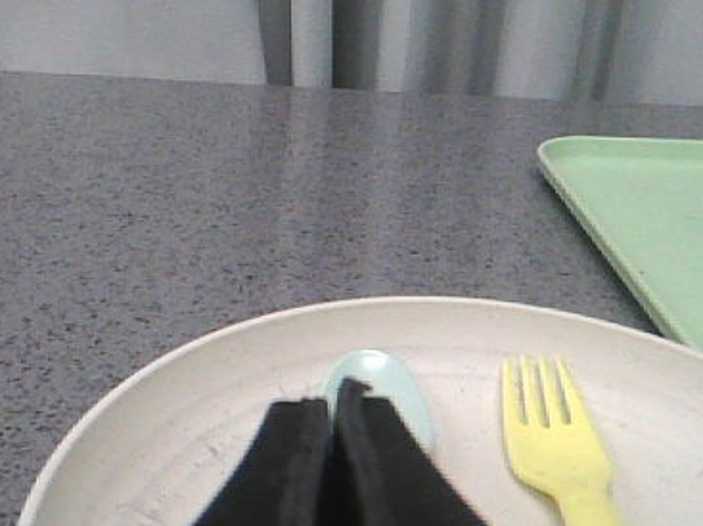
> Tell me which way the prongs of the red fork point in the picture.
The fork is yellow, not red, and its prongs point toward the top of the picture.
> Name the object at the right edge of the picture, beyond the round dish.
It is a light green tray.
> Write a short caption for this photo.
A gripper reaches over pastel plastic cutlery on a speckled grey surface.
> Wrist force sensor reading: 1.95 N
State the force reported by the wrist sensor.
1.95 N
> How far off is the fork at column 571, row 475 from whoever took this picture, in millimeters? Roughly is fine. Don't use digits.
two hundred forty-seven millimetres
